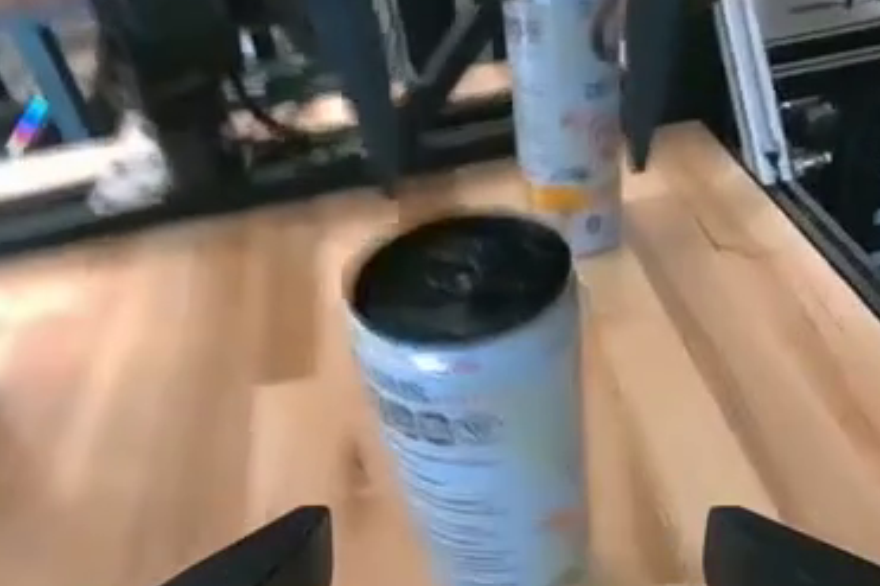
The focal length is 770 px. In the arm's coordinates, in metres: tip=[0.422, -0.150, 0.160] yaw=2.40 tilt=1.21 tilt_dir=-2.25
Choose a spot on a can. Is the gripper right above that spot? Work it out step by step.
Can: pixel (463, 293)
Spot straight below the gripper: below the image
Offset right in the image ≈ -0.011 m
Offset up in the image ≈ 0.077 m
Image right, in the arm's axes = (cos(yaw), sin(yaw)) = (cos(2.40), sin(2.40)) = (-0.737, 0.675)
Image up, in the arm's axes = (-sin(yaw), cos(yaw)) = (-0.675, -0.737)
Move = offset right * image right + offset up * image up = -0.011 * (-0.737, 0.675) + 0.077 * (-0.675, -0.737) = (-0.044, -0.064) m
Target = tip + move = (0.422, -0.150) + (-0.044, -0.064) = (0.378, -0.214) m
Distance to move = sqrt((-0.044)^2 + (-0.064)^2) = 0.078 m
Lined up (within 0.02 m)? 0.078 >= 0.02, so no
